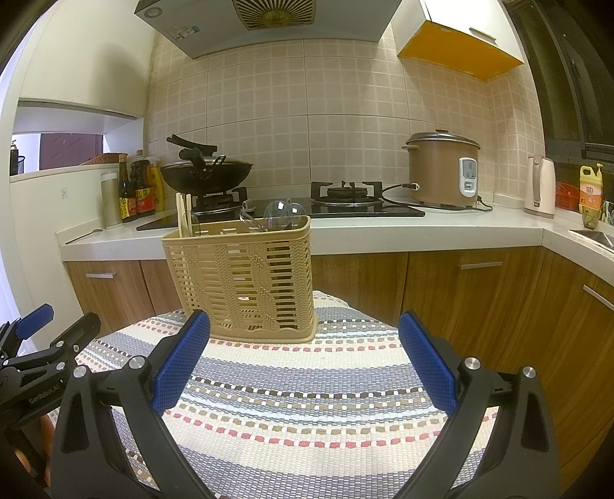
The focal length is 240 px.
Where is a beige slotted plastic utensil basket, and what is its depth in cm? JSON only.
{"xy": [250, 279], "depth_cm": 25.9}
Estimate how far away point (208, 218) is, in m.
0.561
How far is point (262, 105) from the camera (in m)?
0.864
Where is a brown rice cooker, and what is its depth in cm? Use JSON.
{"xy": [442, 158], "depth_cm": 60.3}
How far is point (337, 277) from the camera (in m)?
0.461
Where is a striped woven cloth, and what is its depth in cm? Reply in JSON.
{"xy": [335, 415], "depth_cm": 17.9}
